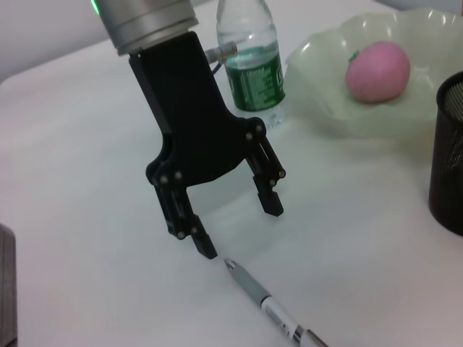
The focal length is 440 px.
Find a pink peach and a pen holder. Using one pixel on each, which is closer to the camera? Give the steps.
Pink peach: at (377, 70), depth ≈ 44.8 cm
Pen holder: at (448, 166), depth ≈ 30.7 cm
Comparison: 30.7 < 44.8
Closer: pen holder
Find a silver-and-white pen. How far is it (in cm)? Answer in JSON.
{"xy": [270, 306], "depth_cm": 31.1}
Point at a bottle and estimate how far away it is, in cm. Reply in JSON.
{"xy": [249, 58], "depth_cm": 43.4}
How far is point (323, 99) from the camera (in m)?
0.498
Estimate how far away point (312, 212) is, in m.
0.385
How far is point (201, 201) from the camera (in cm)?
42.7
